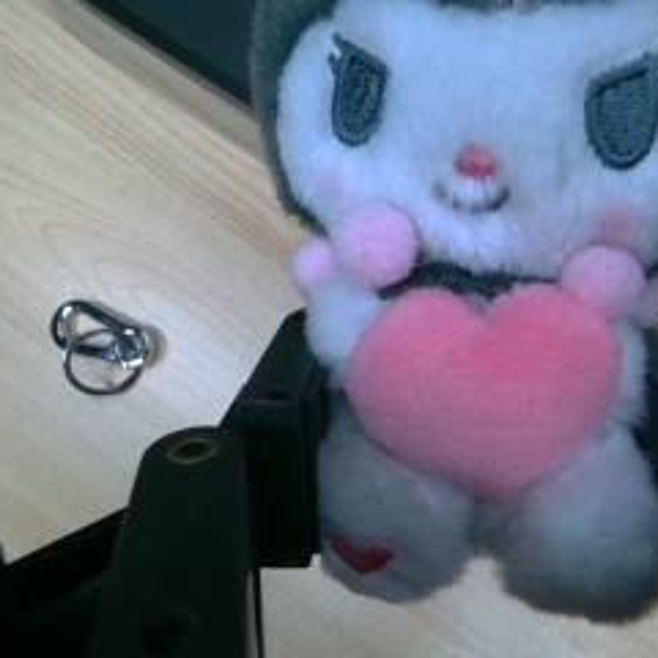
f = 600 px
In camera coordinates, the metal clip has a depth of 0.256 metres.
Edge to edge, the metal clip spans 0.046 metres.
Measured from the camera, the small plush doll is 0.067 metres away.
